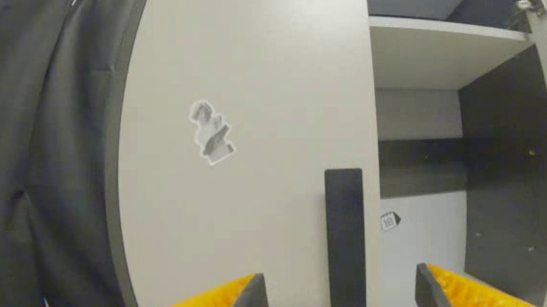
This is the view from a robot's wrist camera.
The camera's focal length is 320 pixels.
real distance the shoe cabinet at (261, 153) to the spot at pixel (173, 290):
19.3 cm
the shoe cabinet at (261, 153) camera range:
28.9 cm
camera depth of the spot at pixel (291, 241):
27.8 cm
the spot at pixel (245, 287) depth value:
13.8 cm
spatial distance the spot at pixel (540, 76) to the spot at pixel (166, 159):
46.4 cm
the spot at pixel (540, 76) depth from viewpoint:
27.6 cm
